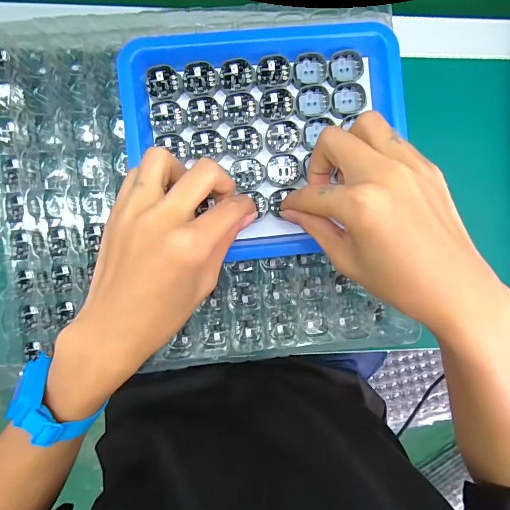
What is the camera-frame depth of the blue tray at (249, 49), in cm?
27.8
